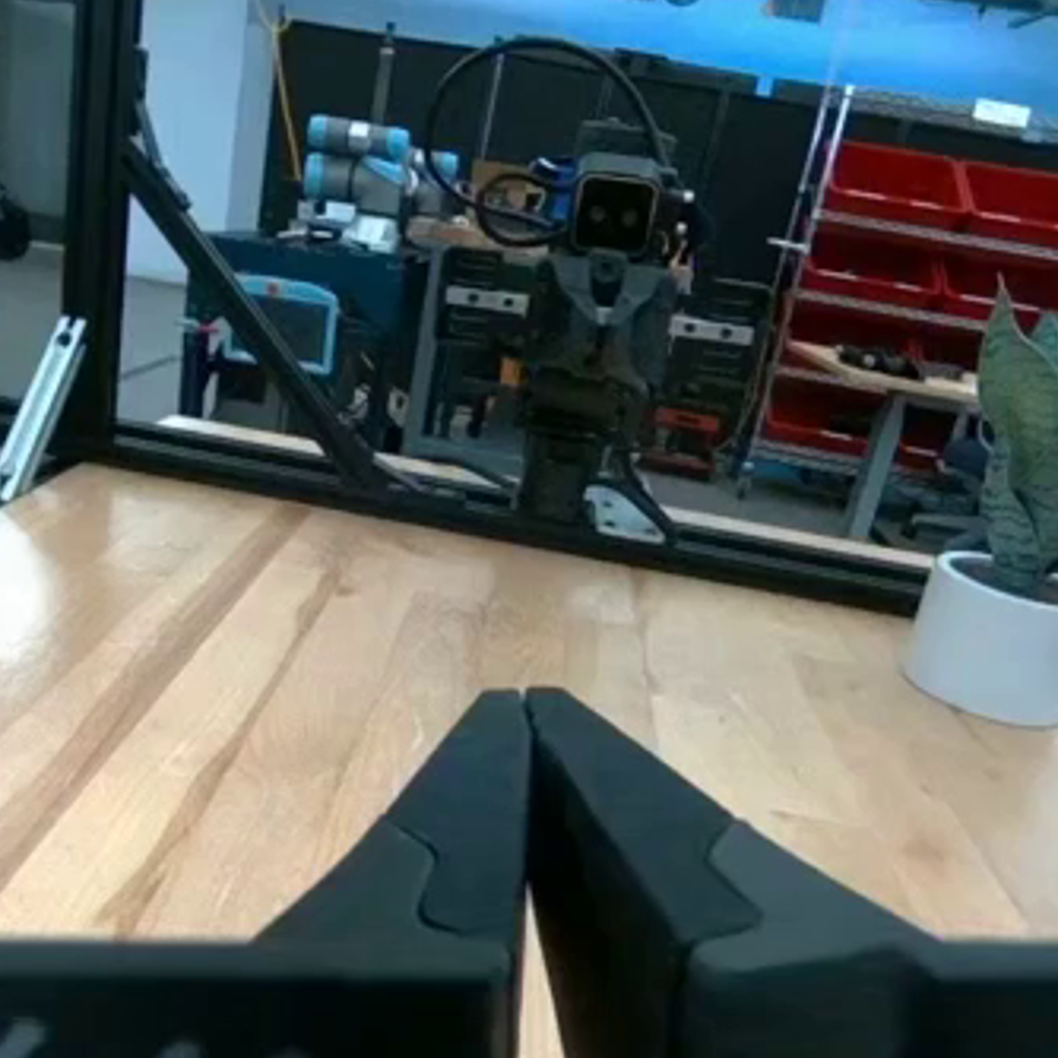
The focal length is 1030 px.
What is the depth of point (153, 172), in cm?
70.2
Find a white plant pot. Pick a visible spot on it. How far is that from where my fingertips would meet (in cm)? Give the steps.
Where the fingertips would meet: pixel (514, 726), depth ≈ 10.9 cm
White plant pot: pixel (999, 647), depth ≈ 56.7 cm
Forward = object depth - fingertip depth = 56.7 - 10.9 = 45.8 cm
Right of the fingertips ≈ 31.5 cm
Down from the fingertips ≈ 3.5 cm
Distance = √(forward² + right² + down²) = √(45.8² + 31.5² + 3.5²) = 55.7 cm
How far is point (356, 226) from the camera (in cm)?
265.8
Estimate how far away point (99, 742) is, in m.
0.42
